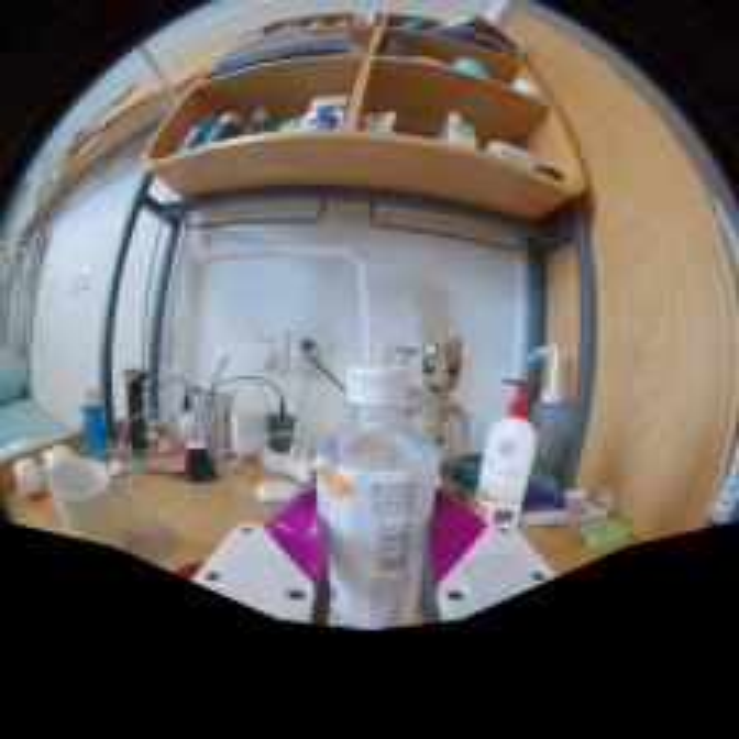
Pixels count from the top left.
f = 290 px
Quick one: the white pump dispenser seen at (506,450) or the desk seen at (150,513), which is farther out from the camera?
[A] the desk
[B] the white pump dispenser
B
Guess how far the wooden shelf seen at (348,150) is from the lens.
[A] 18 cm
[B] 32 cm
B
Please report how much more distance separates the camera from the spot at pixel (377,229) than from the spot at pixel (562,321).
[A] 19 cm
[B] 2 cm
[C] 9 cm
[D] 4 cm
C
What's the z-distance of the spot at pixel (354,318) from the camera?
[A] 535 cm
[B] 119 cm
[C] 253 cm
[D] 56 cm
D
Guess how far the spot at pixel (470,351) is from the lens.
[A] 217 cm
[B] 420 cm
[C] 58 cm
[D] 112 cm
C
From the camera's point of view, which is nearer: the spot at pixel (192,509) or the spot at pixel (196,394)?
[A] the spot at pixel (196,394)
[B] the spot at pixel (192,509)
B
How far does the spot at pixel (598,364) lie from the point of view of this shot?
[A] 57 cm
[B] 23 cm
[C] 36 cm
C
